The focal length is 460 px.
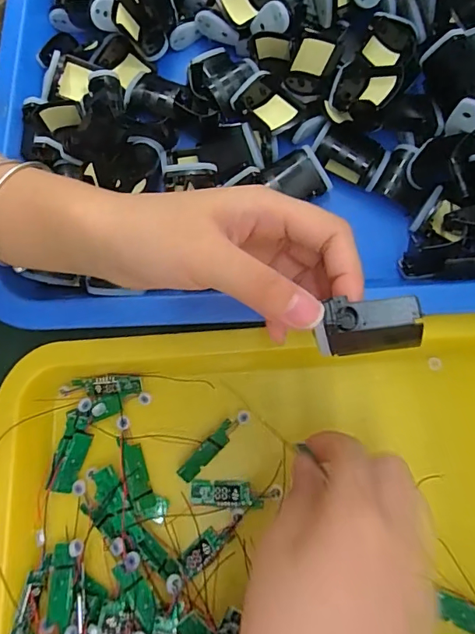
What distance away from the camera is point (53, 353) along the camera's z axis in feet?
0.917

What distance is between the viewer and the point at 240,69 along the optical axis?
0.303 metres

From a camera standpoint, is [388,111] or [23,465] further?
[388,111]

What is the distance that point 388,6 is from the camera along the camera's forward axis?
0.295 metres

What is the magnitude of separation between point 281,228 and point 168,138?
15.4 centimetres

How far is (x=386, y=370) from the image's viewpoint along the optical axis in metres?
0.304

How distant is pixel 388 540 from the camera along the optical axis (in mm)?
201

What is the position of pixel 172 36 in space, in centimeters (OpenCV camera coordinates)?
(-4.8, -21.6, 31.2)

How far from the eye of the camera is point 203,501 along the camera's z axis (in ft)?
0.976

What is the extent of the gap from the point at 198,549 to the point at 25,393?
0.131m

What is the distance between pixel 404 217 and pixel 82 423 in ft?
0.810

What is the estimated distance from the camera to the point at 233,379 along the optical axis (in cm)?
30.7

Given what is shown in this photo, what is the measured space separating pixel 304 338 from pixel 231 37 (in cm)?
22.7

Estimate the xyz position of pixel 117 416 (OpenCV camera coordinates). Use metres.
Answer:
(-0.073, 0.054, 0.303)

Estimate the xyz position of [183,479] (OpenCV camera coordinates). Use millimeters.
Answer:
(-31, 88, 300)

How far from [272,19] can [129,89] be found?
113mm

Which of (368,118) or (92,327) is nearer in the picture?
(92,327)

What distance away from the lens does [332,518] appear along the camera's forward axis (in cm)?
20.8

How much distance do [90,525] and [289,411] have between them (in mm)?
131

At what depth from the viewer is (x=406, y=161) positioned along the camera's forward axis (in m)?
0.298

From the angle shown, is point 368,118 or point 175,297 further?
point 368,118
